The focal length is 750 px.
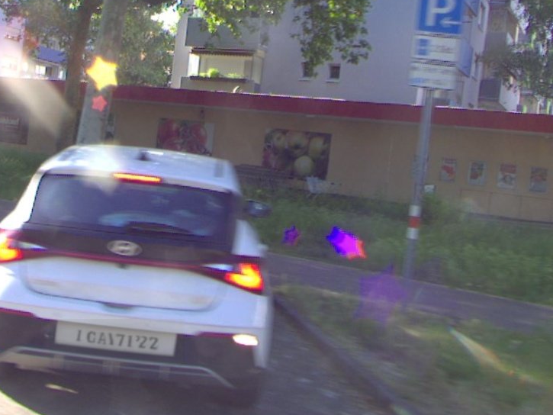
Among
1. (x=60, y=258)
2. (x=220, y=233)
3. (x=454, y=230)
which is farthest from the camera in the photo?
(x=454, y=230)

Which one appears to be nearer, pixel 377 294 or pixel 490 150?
pixel 377 294

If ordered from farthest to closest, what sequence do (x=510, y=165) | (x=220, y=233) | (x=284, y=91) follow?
1. (x=284, y=91)
2. (x=510, y=165)
3. (x=220, y=233)

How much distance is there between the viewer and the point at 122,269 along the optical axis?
4.12 metres

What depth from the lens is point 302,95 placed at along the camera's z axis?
1368 inches

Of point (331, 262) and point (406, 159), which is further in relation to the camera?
point (406, 159)

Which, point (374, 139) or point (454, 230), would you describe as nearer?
point (454, 230)

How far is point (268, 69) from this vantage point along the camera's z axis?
35.4 meters

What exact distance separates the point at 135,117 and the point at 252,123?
617cm

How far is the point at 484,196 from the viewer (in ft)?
96.6

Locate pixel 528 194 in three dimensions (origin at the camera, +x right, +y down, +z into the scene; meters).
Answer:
(9.13, -0.50, 28.85)

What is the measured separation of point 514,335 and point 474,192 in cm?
2321

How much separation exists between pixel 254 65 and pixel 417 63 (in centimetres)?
2926

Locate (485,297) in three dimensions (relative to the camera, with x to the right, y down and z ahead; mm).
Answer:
(2359, 984, 8995)

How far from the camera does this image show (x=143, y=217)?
181 inches

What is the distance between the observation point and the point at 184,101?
32164 millimetres

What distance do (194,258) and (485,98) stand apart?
4456 cm

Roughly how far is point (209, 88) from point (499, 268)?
26675 mm

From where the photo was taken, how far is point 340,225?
13900mm

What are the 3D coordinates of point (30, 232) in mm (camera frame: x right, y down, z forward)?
(-1378, 136, 4092)

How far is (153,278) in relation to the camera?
4146 millimetres

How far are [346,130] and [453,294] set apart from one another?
22918 millimetres

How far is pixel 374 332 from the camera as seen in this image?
6504 mm
